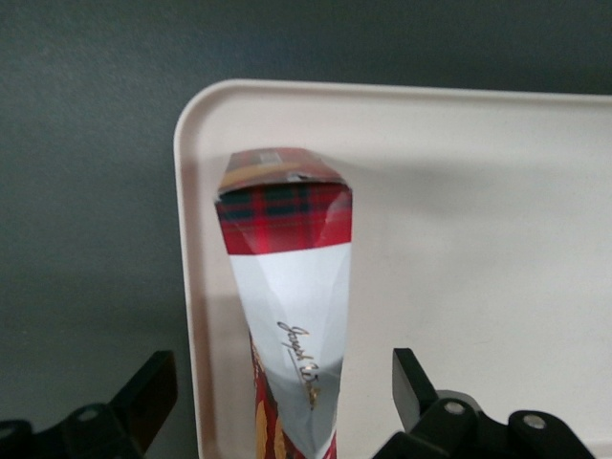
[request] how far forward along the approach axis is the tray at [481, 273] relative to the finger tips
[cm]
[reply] 7.7 cm
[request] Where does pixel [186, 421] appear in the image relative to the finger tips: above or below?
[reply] below
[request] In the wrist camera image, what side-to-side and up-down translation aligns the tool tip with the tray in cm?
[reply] 12.4 cm right; 1.5 cm up
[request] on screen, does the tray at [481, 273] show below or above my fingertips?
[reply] above
